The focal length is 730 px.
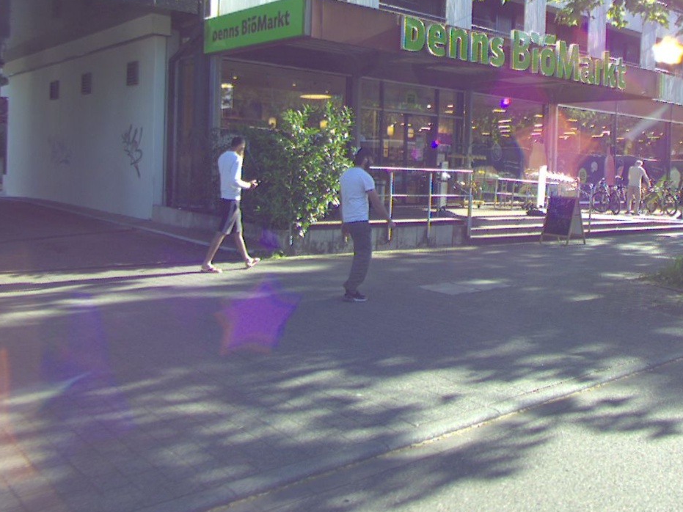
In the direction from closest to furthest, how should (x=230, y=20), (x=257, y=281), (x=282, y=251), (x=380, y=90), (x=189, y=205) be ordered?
1. (x=257, y=281)
2. (x=282, y=251)
3. (x=230, y=20)
4. (x=189, y=205)
5. (x=380, y=90)

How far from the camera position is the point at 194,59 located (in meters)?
14.5

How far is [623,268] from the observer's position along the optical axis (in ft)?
37.4

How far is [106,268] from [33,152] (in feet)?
43.8

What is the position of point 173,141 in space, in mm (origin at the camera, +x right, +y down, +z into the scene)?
(-3502, -2315, 15101)

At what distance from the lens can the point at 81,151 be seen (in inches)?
714

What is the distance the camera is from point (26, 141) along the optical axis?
2157 centimetres

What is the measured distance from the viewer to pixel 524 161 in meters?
21.4

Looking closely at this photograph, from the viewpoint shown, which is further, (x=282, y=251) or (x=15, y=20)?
(x=15, y=20)

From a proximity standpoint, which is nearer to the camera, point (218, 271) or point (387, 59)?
point (218, 271)

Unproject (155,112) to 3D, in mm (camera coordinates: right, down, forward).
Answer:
(-3860, -2870, 14946)

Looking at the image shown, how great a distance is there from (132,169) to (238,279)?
311 inches

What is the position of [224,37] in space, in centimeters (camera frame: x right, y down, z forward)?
(-222, -399, 1358)

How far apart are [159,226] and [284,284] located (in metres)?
5.76

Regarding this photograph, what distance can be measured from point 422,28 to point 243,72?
4918 millimetres

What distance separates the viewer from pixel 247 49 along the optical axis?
15020 mm

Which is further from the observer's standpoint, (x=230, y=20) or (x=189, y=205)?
(x=189, y=205)

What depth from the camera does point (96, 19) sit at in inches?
662

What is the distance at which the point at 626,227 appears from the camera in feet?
59.1

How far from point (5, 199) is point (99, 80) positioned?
631 centimetres

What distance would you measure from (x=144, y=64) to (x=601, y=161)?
15638 millimetres

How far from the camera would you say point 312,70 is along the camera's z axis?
16.9 metres

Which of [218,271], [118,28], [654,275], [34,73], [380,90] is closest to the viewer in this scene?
[218,271]
